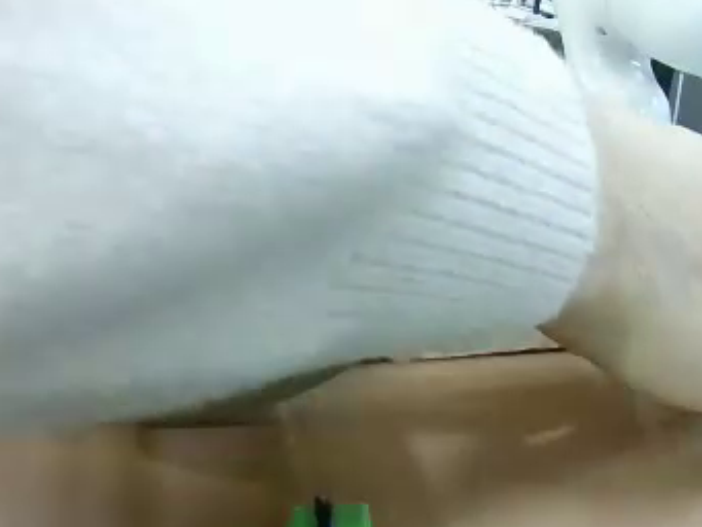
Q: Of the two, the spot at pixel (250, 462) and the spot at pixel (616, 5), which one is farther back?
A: the spot at pixel (616, 5)
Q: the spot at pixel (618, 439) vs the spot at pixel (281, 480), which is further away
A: the spot at pixel (618, 439)
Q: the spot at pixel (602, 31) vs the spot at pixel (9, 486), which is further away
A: the spot at pixel (602, 31)
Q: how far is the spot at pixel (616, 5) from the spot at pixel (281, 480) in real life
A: 589 millimetres
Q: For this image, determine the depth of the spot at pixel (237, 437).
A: 187 millimetres
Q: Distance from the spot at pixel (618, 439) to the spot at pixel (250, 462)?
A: 111 millimetres
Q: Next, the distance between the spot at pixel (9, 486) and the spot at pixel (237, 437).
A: 60 millimetres
